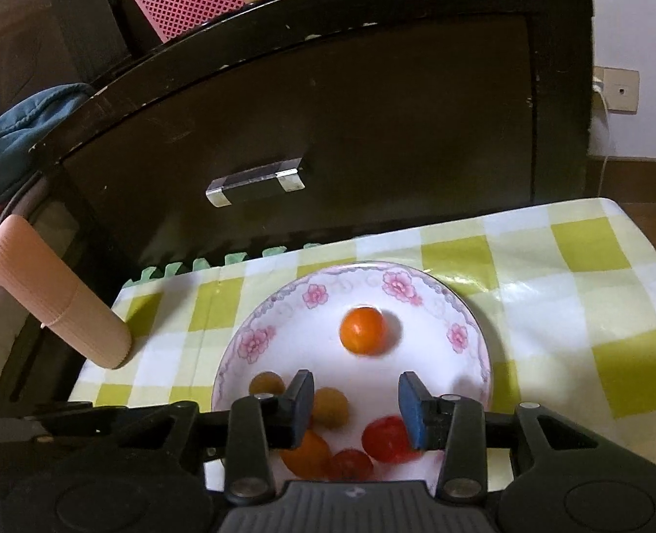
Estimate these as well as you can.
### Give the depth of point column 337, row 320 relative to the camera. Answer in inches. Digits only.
10.6

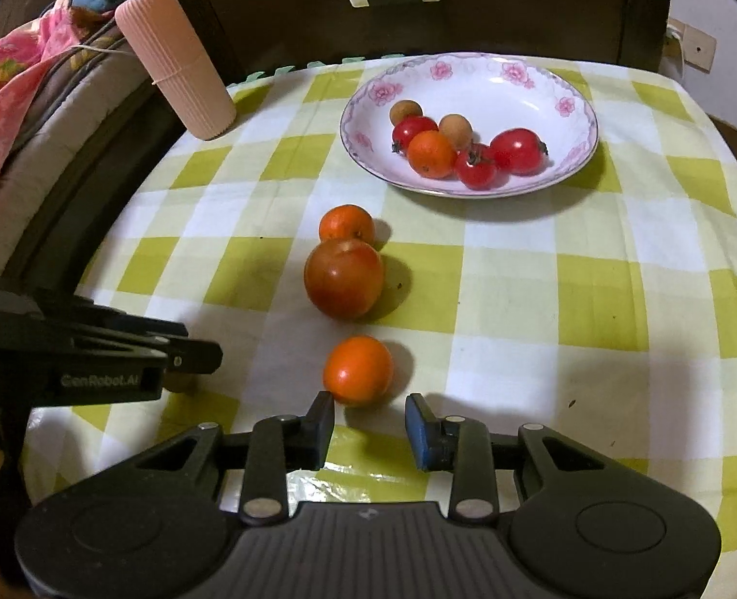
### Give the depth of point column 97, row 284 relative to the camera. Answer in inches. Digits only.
10.7

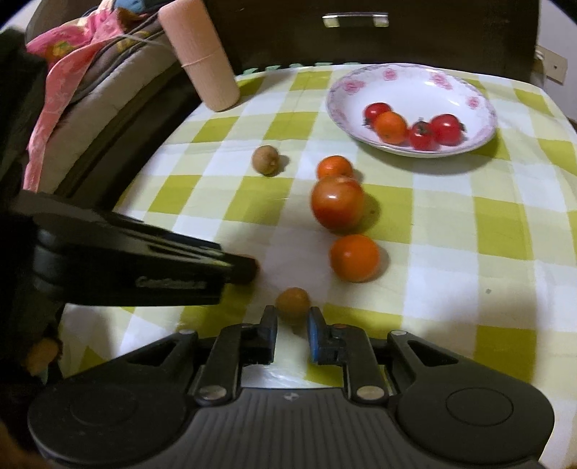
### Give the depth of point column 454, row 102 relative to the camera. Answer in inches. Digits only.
9.2

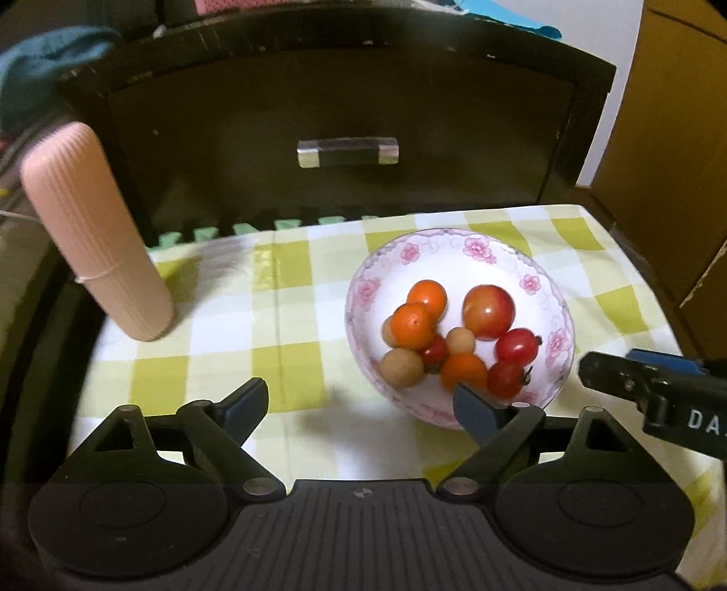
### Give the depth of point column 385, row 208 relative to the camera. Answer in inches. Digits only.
13.9

